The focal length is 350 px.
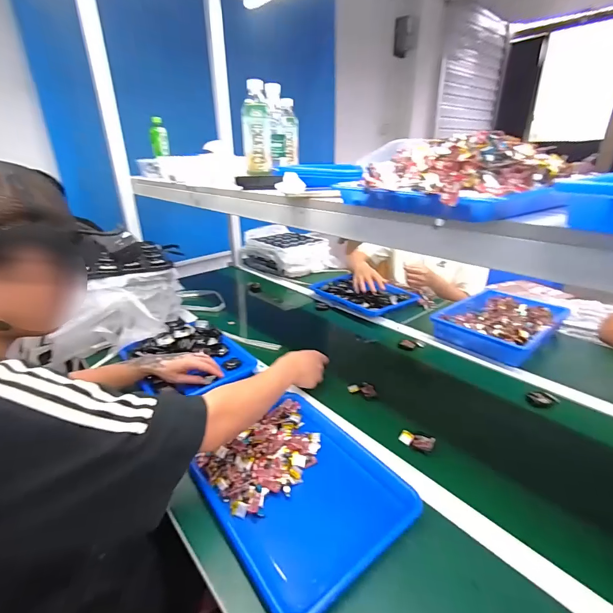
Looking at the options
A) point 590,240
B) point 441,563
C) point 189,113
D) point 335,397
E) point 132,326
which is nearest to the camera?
point 590,240

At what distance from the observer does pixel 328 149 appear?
210.7cm

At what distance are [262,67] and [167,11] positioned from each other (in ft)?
1.436

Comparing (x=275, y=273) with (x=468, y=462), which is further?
(x=275, y=273)

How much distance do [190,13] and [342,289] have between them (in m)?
1.051

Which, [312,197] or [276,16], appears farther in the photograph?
[276,16]

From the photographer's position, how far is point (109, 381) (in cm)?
69.0

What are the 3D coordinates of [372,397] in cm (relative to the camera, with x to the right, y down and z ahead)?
(14.0, 19.5, 74.3)

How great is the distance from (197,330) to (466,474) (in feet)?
2.250

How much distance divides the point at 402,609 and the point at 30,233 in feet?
2.104

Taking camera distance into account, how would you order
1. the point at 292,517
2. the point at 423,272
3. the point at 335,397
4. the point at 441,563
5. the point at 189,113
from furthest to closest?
the point at 189,113 > the point at 423,272 > the point at 335,397 > the point at 292,517 > the point at 441,563

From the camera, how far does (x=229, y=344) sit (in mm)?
890

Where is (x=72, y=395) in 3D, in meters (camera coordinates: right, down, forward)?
(-0.278, 0.105, 0.403)

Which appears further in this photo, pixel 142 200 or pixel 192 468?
pixel 142 200

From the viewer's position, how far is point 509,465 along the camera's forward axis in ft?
2.084

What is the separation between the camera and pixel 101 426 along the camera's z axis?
1.335ft

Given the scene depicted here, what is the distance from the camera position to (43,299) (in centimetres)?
47.7

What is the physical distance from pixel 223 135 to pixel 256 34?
424 millimetres

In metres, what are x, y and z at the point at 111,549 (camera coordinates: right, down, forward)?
(-0.304, 0.378, 0.534)

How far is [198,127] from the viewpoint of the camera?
1.311 m

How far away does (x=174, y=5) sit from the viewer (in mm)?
1098

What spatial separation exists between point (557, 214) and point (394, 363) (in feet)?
1.930

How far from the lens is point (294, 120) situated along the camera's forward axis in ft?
3.216
